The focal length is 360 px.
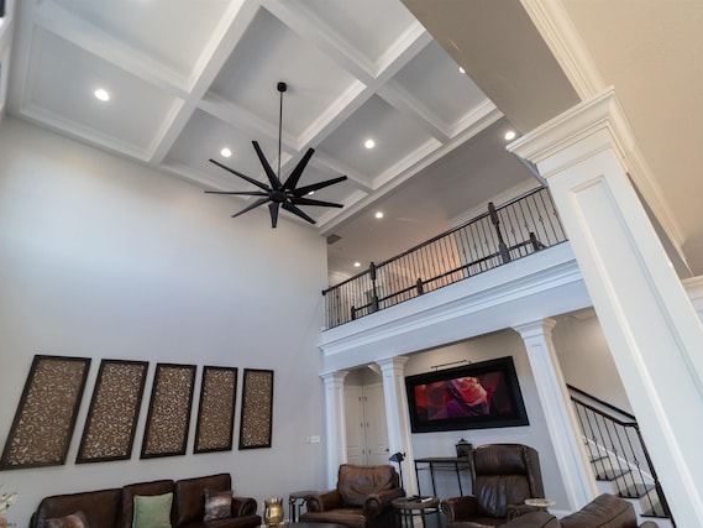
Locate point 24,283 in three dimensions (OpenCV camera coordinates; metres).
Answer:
(-3.91, 0.24, 4.43)

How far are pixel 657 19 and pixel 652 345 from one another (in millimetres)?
1503

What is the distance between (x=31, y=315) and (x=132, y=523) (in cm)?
265

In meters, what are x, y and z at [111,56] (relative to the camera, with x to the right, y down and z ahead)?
(-2.81, -2.43, 4.32)

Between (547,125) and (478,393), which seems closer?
(547,125)

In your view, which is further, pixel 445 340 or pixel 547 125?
pixel 445 340

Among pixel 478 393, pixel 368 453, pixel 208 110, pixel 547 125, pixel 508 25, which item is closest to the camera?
pixel 508 25

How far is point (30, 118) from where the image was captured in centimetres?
500

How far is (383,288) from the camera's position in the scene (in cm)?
881

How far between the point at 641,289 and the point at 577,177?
0.53m

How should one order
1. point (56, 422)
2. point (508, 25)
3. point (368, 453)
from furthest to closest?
point (368, 453)
point (56, 422)
point (508, 25)

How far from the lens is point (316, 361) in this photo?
686cm

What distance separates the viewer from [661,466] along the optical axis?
1.14 m

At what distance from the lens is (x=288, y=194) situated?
4618mm

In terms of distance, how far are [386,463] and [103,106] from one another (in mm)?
8026

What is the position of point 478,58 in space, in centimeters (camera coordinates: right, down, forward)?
(48, -78, 138)

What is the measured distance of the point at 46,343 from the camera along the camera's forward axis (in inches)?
172

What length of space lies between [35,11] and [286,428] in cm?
612

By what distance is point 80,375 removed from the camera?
4.46 metres

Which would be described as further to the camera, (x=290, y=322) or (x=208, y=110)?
(x=290, y=322)

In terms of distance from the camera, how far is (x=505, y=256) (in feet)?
15.5

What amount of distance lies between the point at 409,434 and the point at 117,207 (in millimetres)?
5510

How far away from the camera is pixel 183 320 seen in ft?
18.1
